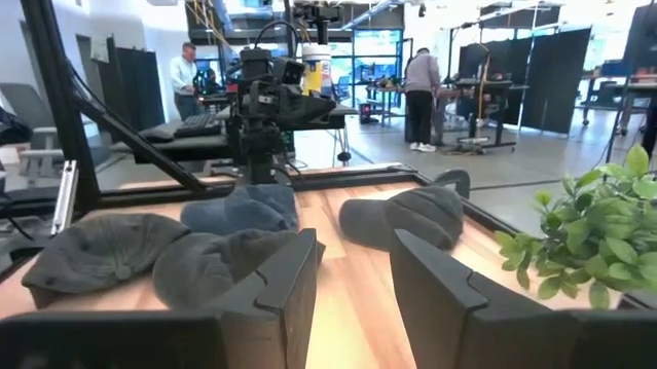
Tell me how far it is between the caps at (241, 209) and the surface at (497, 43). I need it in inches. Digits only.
202.8

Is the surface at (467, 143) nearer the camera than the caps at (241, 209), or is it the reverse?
caps at (241, 209)

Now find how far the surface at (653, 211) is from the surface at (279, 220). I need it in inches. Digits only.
16.4

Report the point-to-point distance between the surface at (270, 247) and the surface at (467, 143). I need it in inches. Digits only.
177.2

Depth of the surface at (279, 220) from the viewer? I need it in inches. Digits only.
20.0

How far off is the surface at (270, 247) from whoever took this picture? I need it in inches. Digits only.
16.8

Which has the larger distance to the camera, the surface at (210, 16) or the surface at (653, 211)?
surface at (210, 16)

